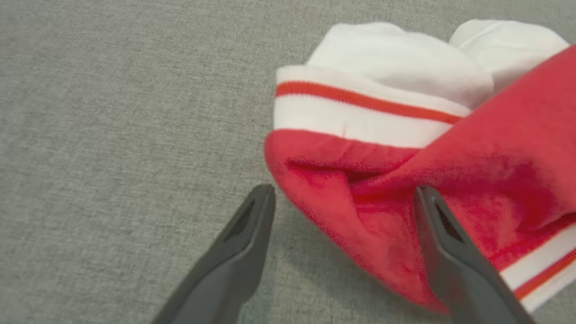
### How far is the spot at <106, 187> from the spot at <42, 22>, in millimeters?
Around 114 millimeters.

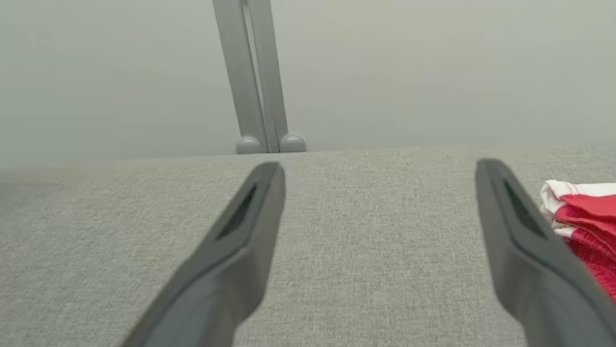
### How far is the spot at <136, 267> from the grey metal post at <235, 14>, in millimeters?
Around 445 millimeters.

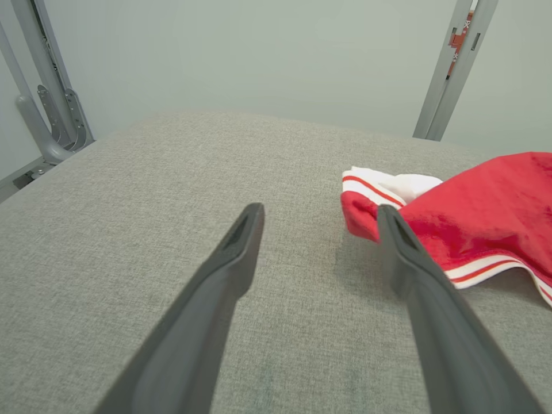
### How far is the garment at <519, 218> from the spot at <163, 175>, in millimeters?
Around 314 millimeters.

